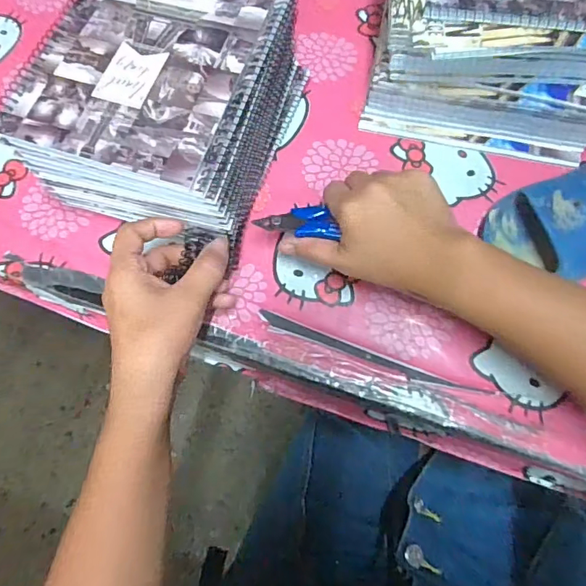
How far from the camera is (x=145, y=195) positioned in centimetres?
33.3

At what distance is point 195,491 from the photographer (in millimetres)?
1163

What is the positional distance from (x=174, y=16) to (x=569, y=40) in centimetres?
28.9

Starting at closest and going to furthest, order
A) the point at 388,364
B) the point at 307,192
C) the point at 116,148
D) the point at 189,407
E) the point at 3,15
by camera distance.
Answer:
the point at 116,148 → the point at 388,364 → the point at 307,192 → the point at 3,15 → the point at 189,407

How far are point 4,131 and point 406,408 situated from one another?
34.4 cm

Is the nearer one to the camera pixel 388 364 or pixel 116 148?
pixel 116 148

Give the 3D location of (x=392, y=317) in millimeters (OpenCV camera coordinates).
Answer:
(80, 17, 388)

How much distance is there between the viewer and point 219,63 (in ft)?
1.049

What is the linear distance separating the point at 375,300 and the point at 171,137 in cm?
20.2

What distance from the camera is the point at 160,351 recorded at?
0.315m

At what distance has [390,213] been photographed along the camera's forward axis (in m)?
0.320

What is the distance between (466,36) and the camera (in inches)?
12.80

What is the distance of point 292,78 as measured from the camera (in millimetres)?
432

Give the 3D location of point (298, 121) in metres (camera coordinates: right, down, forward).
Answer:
(0.006, -0.164, 0.437)

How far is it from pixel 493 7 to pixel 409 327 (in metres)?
0.245

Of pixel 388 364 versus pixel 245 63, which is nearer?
pixel 245 63

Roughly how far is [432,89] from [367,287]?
17.6cm

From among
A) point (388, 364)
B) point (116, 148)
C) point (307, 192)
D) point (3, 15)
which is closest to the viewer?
point (116, 148)

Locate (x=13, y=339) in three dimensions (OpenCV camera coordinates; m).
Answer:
(-0.716, 0.111, 1.268)

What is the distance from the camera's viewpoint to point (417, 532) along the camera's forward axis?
1.552 ft

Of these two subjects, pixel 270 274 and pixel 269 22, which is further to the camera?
pixel 270 274

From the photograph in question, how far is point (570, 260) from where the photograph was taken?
0.355 m

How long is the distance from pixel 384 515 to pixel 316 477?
7.4 centimetres
